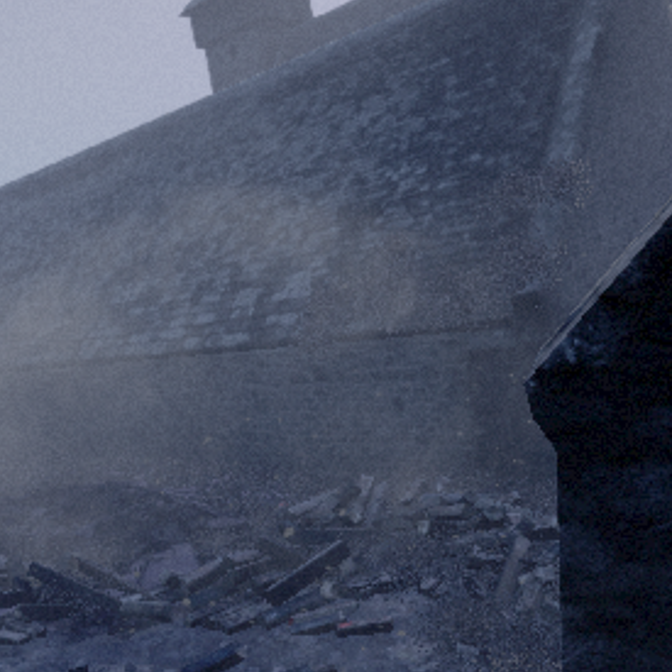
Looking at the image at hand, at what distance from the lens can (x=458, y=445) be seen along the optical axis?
1401 cm

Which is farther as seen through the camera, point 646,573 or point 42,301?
point 42,301

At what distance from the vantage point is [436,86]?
17.5m

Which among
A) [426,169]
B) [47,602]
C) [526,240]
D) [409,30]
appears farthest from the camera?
[409,30]

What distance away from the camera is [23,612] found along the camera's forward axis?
10.3 m

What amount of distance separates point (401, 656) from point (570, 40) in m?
11.8

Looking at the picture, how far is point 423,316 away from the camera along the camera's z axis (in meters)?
13.6

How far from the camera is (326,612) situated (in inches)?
383

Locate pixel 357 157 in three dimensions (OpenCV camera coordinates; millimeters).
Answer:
(251, -3643, 17583)

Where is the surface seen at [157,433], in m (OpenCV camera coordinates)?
(-4.33, 2.35, 18.27)

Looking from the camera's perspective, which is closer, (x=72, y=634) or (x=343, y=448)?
(x=72, y=634)

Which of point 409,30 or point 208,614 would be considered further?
point 409,30

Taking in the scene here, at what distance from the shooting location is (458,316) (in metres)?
13.2

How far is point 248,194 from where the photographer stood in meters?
19.2

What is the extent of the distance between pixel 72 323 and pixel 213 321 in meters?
5.63

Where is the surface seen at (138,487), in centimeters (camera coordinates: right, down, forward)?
(-406, 308, 1529)

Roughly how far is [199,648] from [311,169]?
1180 centimetres

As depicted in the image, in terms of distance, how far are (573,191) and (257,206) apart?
7601mm

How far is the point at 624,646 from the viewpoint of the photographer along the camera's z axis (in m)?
3.23

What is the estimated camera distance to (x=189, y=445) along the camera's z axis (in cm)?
1773

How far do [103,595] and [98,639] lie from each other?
88 centimetres

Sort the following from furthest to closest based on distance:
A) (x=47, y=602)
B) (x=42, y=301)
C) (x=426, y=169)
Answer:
(x=42, y=301)
(x=426, y=169)
(x=47, y=602)

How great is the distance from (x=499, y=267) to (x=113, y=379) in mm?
10052
